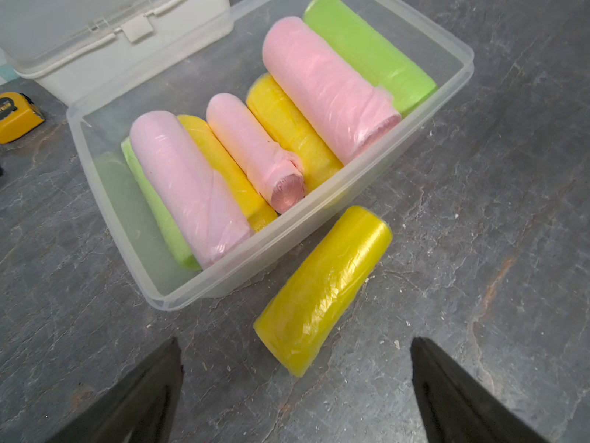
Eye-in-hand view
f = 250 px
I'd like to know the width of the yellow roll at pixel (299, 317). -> 46 millimetres
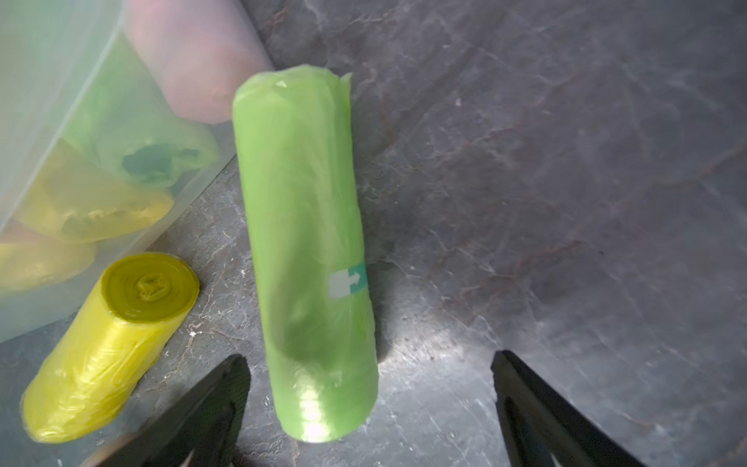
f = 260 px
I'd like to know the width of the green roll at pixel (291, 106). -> 47 millimetres
